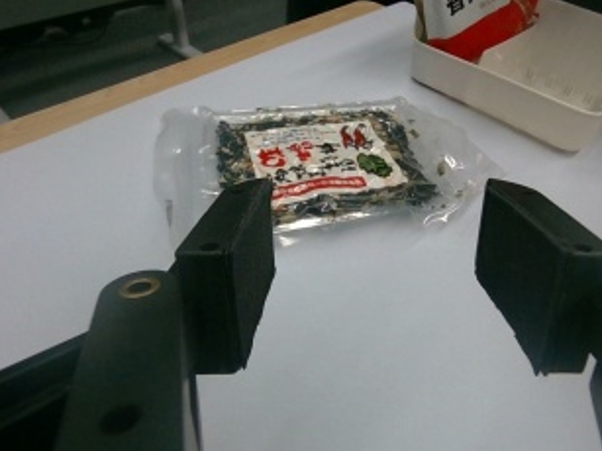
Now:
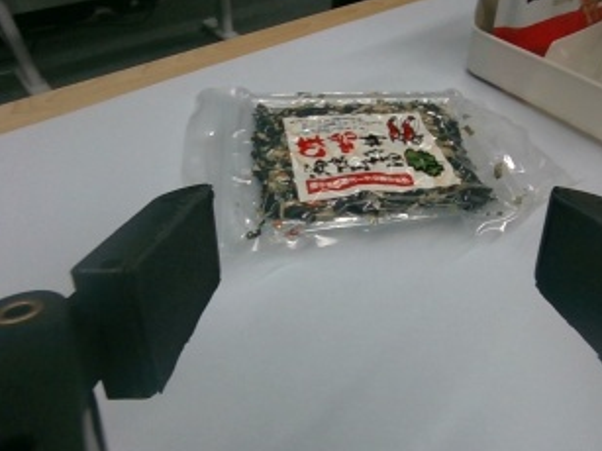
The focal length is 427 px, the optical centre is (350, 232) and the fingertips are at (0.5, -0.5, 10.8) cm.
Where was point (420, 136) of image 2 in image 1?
[370, 141]
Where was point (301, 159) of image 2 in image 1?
[263, 169]
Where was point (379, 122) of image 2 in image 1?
[333, 131]
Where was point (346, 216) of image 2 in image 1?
[306, 218]
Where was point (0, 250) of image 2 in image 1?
out of view
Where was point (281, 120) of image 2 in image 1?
[242, 135]
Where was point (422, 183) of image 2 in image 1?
[373, 184]
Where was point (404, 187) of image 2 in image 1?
[358, 188]
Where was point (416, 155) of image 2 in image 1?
[368, 159]
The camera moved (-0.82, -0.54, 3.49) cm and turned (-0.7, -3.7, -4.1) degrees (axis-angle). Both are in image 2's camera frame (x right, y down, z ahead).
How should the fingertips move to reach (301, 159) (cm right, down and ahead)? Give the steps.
In image 1: (263, 169)
Lens distortion: small
Corrected for the turn = (263, 169) rotated by (0.7, 3.7, 4.1) degrees = (296, 159)
Parallax in x = 296 - 301 = -5 px, too small to triangulate
Depth by eye ~ 31.6 cm
Right of the camera = (x - centre x) * depth / focal length = (301 - 350) * 31.6 / 427 = -3.6 cm
Down from the camera = (y - centre y) * depth / focal length = (159 - 232) * 31.6 / 427 = -5.4 cm
From the fingertips = (right, down, depth) - fingertips = (-3.6, -5.4, 31.6) - (0.5, -0.5, 10.8) = (-4.1, -4.9, 20.8) cm
Would closing now pinch that exact spot? no
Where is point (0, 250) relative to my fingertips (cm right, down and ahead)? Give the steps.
In image 1: out of view, so can't triangulate
Depth by eye ~ 25.6 cm
Right of the camera ~ -21.2 cm
Down from the camera ~ 1.1 cm
From the fingertips = (right, down, depth) - fingertips = (-21.2, 1.1, 25.6) - (0.5, -0.5, 10.8) = (-21.7, 1.6, 14.8) cm
Would closing now pinch that exact spot? no
